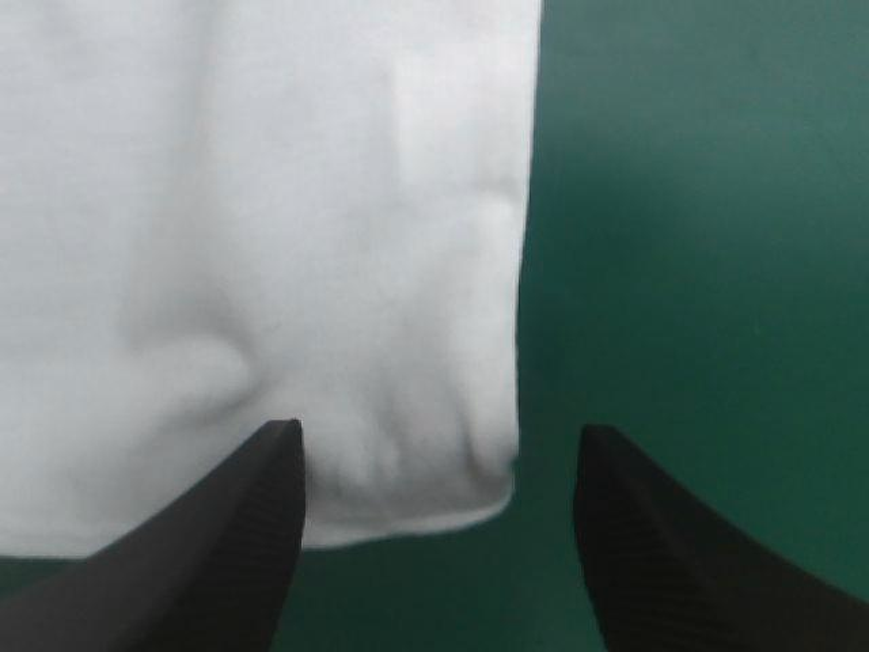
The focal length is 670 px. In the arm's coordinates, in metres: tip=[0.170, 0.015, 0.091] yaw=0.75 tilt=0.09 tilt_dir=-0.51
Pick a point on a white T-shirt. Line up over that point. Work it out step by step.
White T-shirt: pixel (264, 197)
Spot straight below the gripper: (438, 432)
Error right in the picture ~ -0.032 m
Error up in the picture ~ 0.046 m
Picture right, in the arm's axes = (cos(yaw), sin(yaw)) = (cos(0.75), sin(0.75)) = (0.732, 0.682)
Picture up, in the arm's axes = (-sin(yaw), cos(yaw)) = (-0.682, 0.732)
Move = error right * picture right + error up * picture up = -0.032 * (0.732, 0.682) + 0.046 * (-0.682, 0.732) = (-0.055, 0.012) m
New position = tip + move = (0.170, 0.015) + (-0.055, 0.012) = (0.115, 0.027) m
Length of the move = sqrt((-0.055)**2 + 0.012**2) = 0.056 m
Lined up before moving (within 0.02 m)? 0.056 >= 0.02, so no
